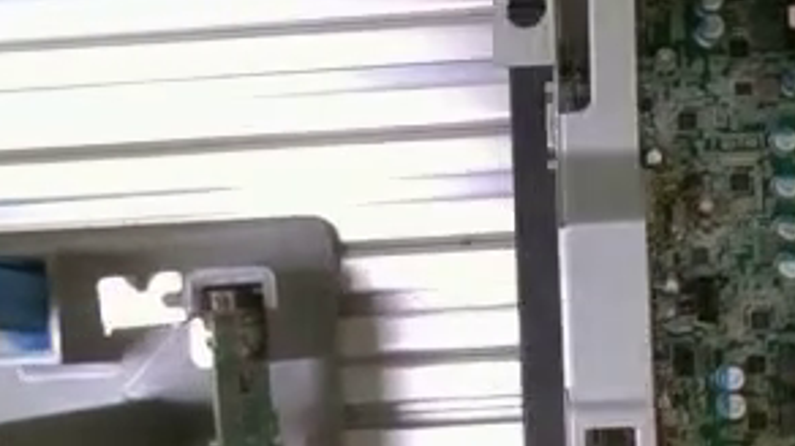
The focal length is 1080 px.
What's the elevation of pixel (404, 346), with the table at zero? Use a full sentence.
Pixel (404, 346) is 0.0 cm above the table.

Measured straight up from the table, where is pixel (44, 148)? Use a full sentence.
Relative to the table, the height of pixel (44, 148) is 0.0 cm.

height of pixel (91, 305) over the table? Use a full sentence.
Pixel (91, 305) is 2.4 cm above the table.

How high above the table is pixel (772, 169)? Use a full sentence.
Pixel (772, 169) is 2.3 cm above the table.

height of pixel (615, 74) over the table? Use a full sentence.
Relative to the table, the height of pixel (615, 74) is 15.8 cm.

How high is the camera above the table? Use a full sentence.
The lens's height over the table is 37.9 cm.

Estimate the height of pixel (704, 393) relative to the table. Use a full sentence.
Pixel (704, 393) is 2.2 cm above the table.

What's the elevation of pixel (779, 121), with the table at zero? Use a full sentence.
Relative to the table, the height of pixel (779, 121) is 2.3 cm.

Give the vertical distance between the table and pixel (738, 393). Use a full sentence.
Measured up from the table, pixel (738, 393) is at 2.4 cm.

